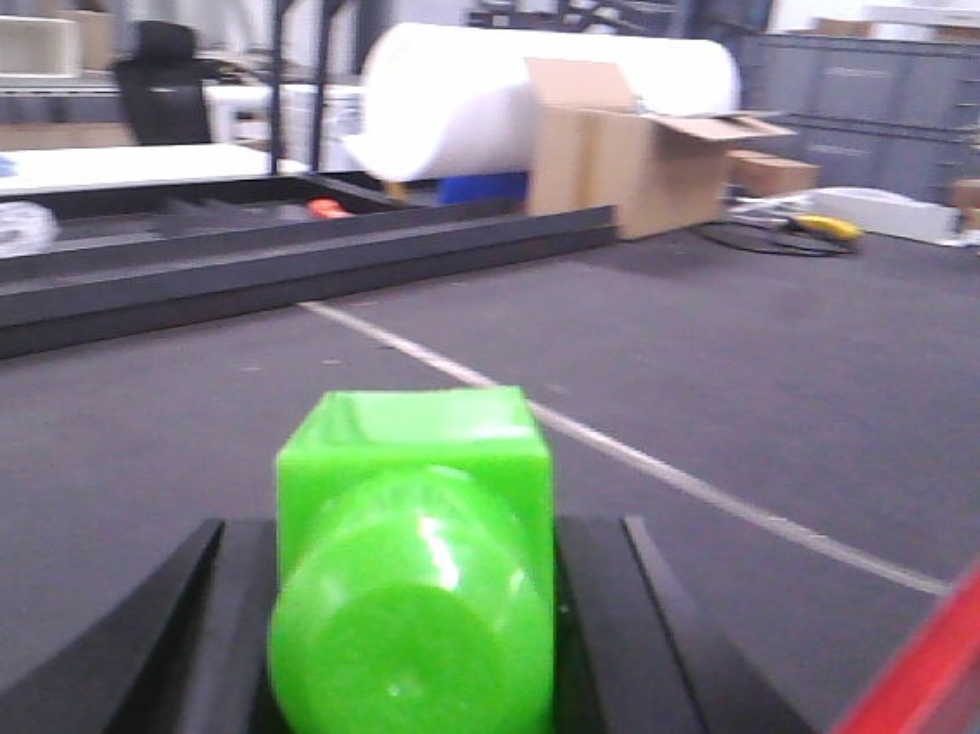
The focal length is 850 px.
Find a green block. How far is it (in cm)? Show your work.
Position in the image: (413, 627)
Edge pixels: (282, 586), (552, 586)
Apparent span = 552 - 282 = 270 px
Physical span: about 3.0 cm
Depth = focal length * physical span / apparent span = 850 * 3.0 / 270 = 9.4 cm
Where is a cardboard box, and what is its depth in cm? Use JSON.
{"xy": [655, 166], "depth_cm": 179.6}
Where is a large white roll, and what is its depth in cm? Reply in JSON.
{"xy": [451, 109], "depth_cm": 194.8}
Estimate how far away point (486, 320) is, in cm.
126.8
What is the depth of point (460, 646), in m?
0.089
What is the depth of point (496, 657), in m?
0.090
